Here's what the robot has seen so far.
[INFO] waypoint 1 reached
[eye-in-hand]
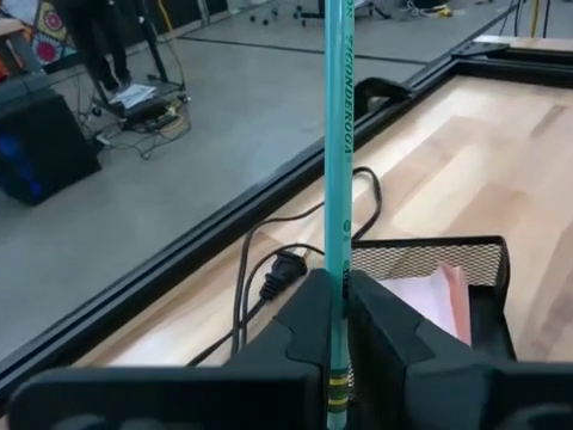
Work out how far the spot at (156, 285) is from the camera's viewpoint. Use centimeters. 30.4 centimetres
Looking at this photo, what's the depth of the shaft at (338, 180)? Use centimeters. 9.5 centimetres
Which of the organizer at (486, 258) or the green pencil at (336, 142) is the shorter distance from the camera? the green pencil
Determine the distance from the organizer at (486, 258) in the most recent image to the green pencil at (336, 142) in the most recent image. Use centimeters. 17.8 centimetres
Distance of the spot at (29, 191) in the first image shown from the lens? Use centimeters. 218.8 centimetres
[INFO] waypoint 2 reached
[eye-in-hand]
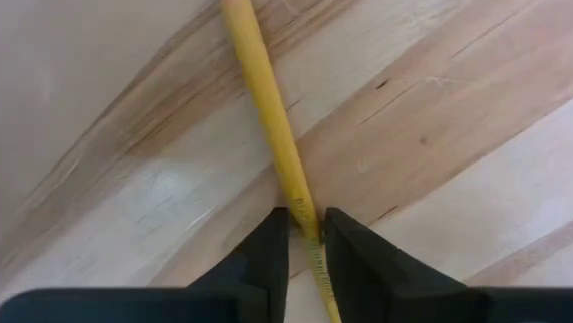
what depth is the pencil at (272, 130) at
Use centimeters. 9.0 centimetres
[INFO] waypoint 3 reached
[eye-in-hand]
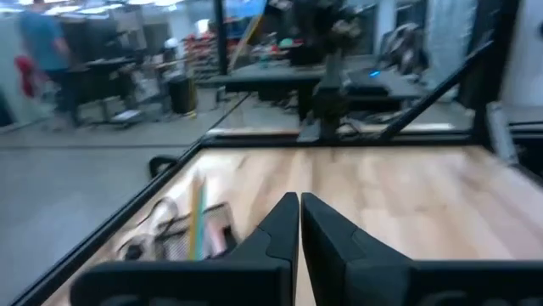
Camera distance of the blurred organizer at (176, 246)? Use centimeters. 38.0 centimetres
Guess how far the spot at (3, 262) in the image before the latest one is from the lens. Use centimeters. 9.6 centimetres
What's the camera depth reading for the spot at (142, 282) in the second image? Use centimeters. 10.3 centimetres
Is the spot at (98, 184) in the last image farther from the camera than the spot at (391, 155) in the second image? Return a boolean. true
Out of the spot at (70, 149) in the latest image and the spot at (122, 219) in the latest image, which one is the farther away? the spot at (70, 149) in the latest image
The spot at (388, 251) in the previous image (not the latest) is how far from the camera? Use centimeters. 7.3 centimetres
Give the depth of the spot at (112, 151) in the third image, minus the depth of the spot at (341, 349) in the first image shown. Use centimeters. 287.4 centimetres
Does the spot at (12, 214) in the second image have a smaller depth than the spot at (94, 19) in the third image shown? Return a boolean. true
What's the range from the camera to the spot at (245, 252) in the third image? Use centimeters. 6.1 centimetres
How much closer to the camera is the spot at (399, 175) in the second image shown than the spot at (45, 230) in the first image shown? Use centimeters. 191.9 centimetres
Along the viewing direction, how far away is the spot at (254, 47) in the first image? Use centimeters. 405.0 centimetres
